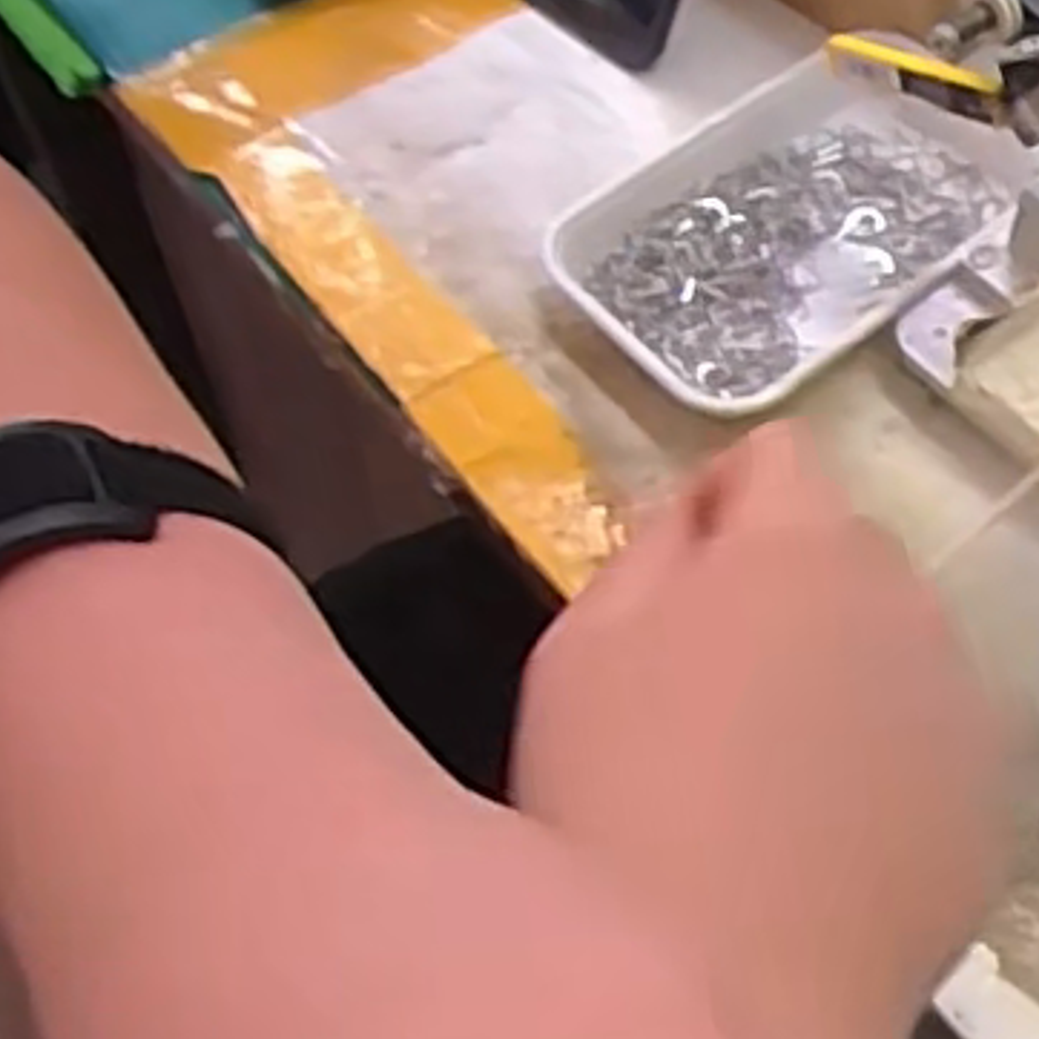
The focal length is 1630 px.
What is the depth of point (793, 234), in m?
0.547
